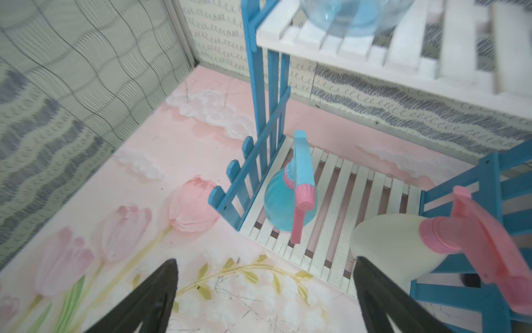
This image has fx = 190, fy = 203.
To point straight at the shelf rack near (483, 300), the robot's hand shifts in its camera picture down.
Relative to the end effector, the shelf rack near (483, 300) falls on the right.
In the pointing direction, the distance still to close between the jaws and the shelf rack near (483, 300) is 1.9 inches.
